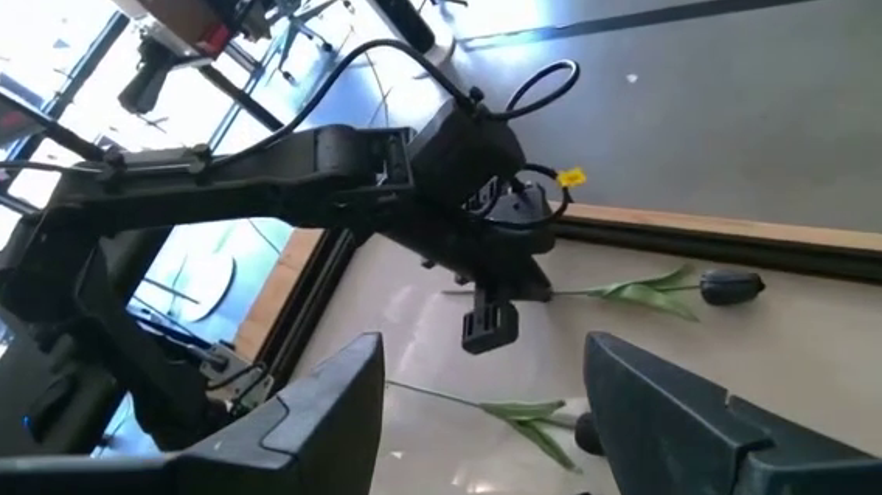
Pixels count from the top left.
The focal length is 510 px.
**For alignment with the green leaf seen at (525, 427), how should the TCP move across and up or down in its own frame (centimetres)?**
right by 6.3 cm, then down by 25.6 cm

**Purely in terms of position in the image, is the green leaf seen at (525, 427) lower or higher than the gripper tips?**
lower

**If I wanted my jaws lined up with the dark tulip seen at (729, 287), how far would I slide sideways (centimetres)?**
right by 21.6 cm

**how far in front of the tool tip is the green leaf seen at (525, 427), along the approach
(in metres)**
0.300 m

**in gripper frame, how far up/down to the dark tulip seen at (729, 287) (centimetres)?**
down by 10.3 cm

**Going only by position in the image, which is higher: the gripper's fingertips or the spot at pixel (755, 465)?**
the gripper's fingertips

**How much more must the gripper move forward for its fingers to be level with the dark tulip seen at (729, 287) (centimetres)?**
27.8 cm

